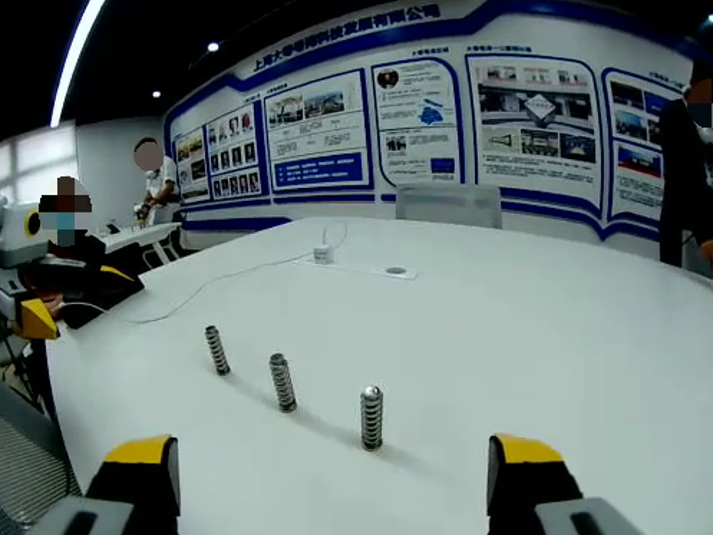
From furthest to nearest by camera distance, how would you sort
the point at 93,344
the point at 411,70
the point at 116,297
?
the point at 411,70, the point at 116,297, the point at 93,344

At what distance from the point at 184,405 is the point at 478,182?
2.170 m

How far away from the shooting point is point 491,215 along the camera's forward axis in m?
1.100

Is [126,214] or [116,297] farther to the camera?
[126,214]

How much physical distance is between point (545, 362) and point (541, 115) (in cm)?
202.2

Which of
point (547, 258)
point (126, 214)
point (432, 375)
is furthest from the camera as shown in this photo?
point (126, 214)

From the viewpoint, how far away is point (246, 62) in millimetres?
2682

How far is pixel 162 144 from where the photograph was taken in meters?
3.969

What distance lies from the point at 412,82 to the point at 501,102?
2.227 feet

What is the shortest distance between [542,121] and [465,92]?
0.577 meters

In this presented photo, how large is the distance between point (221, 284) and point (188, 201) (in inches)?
165.34

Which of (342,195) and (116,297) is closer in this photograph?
(116,297)

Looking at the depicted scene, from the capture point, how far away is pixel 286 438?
217 millimetres

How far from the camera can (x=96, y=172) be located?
3036mm

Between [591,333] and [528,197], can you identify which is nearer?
[591,333]

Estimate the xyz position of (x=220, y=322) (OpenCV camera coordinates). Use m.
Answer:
(-0.209, 0.081, 0.426)

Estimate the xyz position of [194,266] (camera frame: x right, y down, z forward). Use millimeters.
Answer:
(-448, -13, 757)

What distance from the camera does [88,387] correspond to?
25.4cm

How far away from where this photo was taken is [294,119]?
8.574ft

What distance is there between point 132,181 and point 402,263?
4.735m

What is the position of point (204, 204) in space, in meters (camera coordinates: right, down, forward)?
(-2.089, -0.927, 3.783)

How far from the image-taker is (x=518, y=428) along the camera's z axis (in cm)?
20.5

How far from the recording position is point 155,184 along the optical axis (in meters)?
2.371
